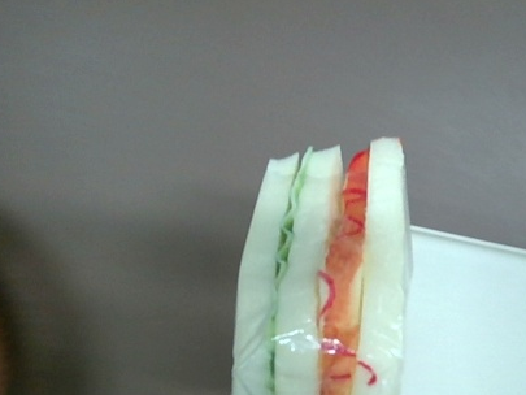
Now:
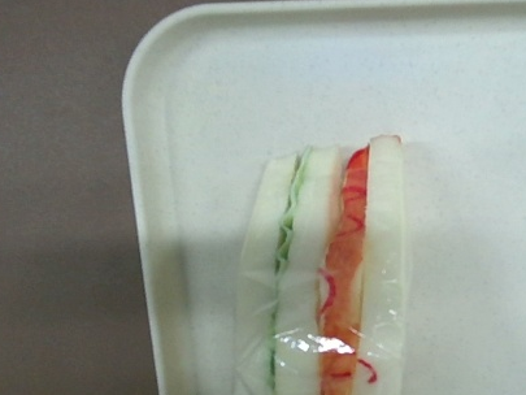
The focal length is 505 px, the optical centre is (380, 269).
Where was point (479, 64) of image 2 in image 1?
[479, 264]
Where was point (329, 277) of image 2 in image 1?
moved
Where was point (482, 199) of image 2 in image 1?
[465, 324]
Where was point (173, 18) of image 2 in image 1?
hidden
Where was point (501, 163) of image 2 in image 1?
[478, 310]
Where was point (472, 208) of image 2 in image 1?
[459, 327]
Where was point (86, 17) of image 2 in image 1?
hidden
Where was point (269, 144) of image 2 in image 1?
hidden
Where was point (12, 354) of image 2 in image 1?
[206, 344]
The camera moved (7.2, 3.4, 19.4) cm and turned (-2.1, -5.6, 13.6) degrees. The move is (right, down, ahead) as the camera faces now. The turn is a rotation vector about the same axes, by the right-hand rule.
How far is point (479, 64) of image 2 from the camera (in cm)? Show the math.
In image 1: (479, 264)
Lens distortion: small
Corrected for the turn = (479, 264) rotated by (2.1, 5.6, -13.6) degrees = (525, 216)
Parallax in y = 216 − 64 = 152 px
Pixels from centre = 216 − 269 = -53 px
Depth = (focal length × move down − pixels from centre × move ahead) ÷ parallax = (505 × 3.4 − (-53) × 19.4) ÷ 152 = (1717 − (-1028.2)) ÷ 152 = 2745.2 ÷ 152 = 18.1 cm
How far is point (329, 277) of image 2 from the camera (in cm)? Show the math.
In image 1: it moved, so can't triangulate
Estimated depth ≈ 14.9 cm
